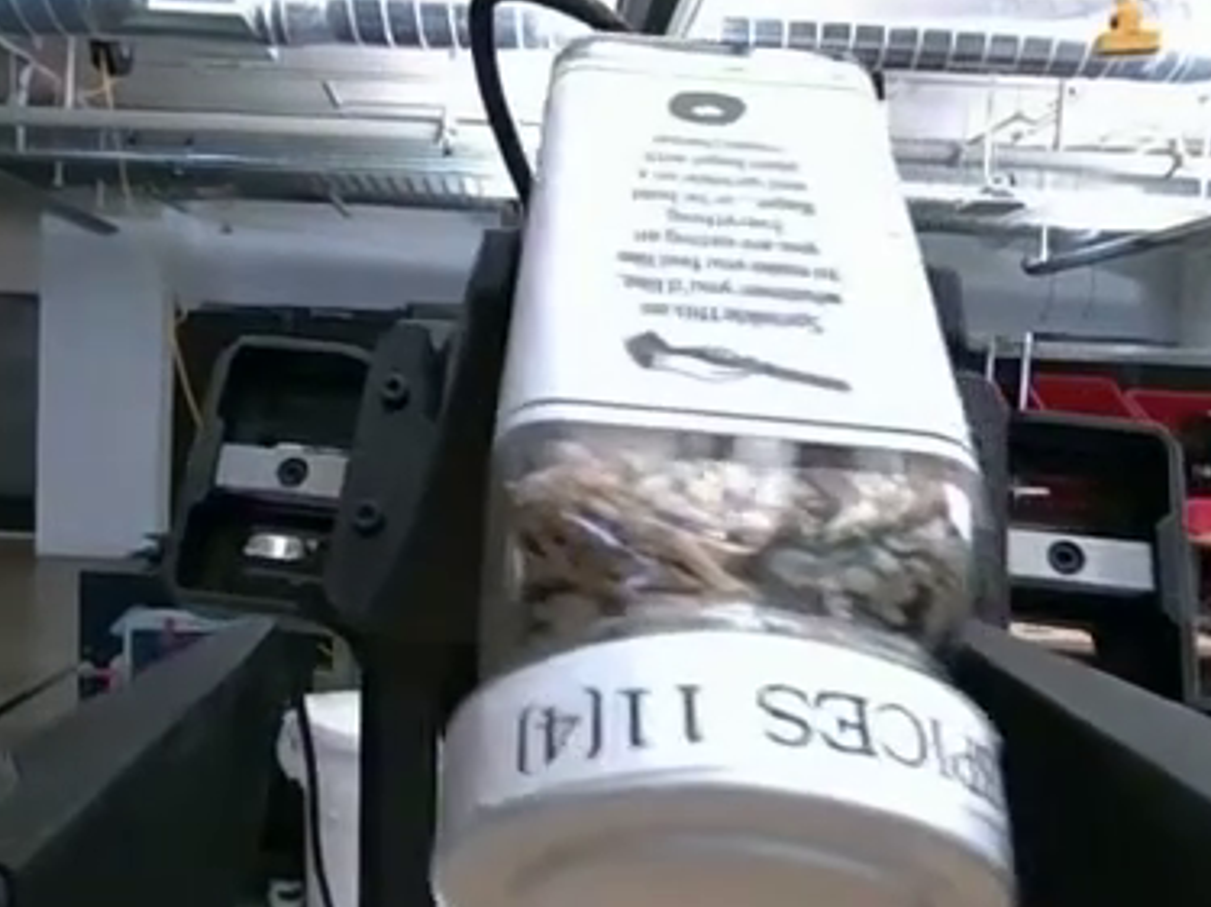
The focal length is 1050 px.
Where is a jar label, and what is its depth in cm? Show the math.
Location: (724, 279)
Edges: (526, 233), (917, 253)
Apparent size = √((917 - 526)² + (253 - 233)²) = 392 px
Real size ≈ 4.4 cm
Depth = focal length · real size / apparent size = 1050 · 4.4 / 392 = 11.8 cm
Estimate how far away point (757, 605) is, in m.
0.09
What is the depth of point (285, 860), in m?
2.77
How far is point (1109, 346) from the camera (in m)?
4.92
